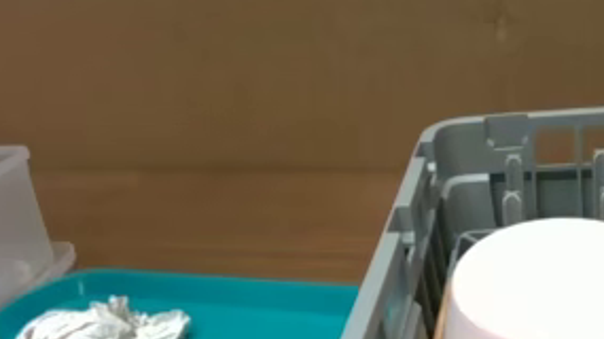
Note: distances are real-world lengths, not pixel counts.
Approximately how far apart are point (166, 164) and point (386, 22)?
313 millimetres

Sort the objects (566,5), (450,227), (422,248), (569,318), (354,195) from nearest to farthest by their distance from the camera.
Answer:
(569,318) < (422,248) < (450,227) < (566,5) < (354,195)

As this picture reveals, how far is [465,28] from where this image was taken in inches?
22.72

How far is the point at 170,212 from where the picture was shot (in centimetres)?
67.5

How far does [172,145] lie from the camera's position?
0.775 meters

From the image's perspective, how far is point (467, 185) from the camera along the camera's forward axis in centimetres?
45.9

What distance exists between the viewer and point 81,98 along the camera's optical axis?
0.807 metres

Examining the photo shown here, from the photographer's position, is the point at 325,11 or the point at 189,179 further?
the point at 189,179

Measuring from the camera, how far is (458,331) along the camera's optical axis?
27.9cm

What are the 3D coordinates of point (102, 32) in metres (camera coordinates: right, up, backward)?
(-0.199, 0.140, -0.755)

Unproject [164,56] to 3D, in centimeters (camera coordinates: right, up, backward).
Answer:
(-13.5, 11.4, -73.3)

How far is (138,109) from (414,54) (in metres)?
0.320

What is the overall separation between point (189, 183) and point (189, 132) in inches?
2.24

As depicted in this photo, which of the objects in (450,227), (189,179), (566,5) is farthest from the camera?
(189,179)

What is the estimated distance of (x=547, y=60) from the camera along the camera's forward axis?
0.554 metres

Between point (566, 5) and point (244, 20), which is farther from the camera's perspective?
point (244, 20)

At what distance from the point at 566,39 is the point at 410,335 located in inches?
13.17

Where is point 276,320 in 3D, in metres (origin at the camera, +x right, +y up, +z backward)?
(-0.015, -0.100, -0.457)

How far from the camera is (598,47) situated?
20.94 inches

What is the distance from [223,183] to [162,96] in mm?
117

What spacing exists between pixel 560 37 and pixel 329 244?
9.98 inches

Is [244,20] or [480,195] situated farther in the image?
[244,20]

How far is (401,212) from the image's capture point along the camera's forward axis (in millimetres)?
352
